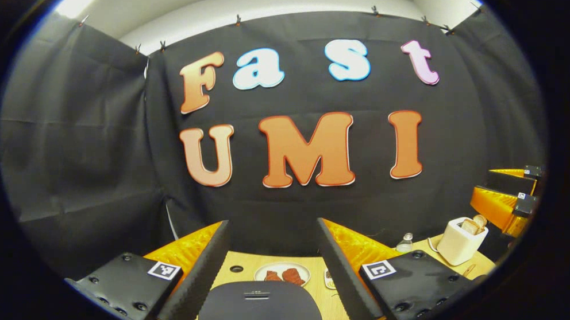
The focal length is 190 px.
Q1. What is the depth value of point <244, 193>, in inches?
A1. That's 29.6in.

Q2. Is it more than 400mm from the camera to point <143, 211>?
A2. Yep

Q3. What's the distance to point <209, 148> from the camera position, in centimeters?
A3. It's 77.3cm away.

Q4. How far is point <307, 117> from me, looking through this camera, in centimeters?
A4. It's about 66.0cm away.

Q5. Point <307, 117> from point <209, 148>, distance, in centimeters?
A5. My estimate is 45.5cm.

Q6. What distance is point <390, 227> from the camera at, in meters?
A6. Maybe 0.583m.

